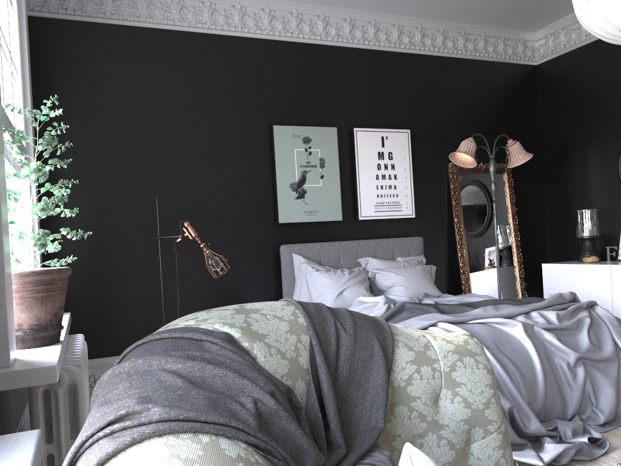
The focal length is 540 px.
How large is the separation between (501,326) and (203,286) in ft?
9.81

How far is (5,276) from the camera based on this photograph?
6.48 ft

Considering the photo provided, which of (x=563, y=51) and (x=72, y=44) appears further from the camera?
(x=563, y=51)

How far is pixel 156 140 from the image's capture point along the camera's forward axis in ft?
17.5

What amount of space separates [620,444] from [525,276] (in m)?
4.14

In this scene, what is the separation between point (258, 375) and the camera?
1.13 metres

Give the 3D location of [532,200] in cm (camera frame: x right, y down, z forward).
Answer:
(298, -58, 721)

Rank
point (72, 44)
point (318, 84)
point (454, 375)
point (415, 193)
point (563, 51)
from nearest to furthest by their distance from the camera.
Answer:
1. point (454, 375)
2. point (72, 44)
3. point (318, 84)
4. point (415, 193)
5. point (563, 51)

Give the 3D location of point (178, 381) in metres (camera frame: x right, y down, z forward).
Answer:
(-0.24, 0.25, 0.97)

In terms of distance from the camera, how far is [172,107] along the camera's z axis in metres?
5.40

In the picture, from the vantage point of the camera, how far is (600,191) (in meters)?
6.50

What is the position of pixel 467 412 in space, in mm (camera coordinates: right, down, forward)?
(492, 530, 1687)

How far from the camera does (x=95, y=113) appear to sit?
5121 millimetres

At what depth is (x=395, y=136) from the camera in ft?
20.8

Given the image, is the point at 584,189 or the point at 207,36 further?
the point at 584,189

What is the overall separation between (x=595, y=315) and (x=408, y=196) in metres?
2.82

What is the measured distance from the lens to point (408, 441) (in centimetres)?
160

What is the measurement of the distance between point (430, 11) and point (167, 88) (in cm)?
318

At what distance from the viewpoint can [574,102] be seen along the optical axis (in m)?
6.77

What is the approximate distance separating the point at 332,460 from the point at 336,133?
16.8 ft

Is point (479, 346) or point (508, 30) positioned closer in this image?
point (479, 346)

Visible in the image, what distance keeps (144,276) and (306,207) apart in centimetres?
185

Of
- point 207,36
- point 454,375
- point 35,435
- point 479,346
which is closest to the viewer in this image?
point 35,435
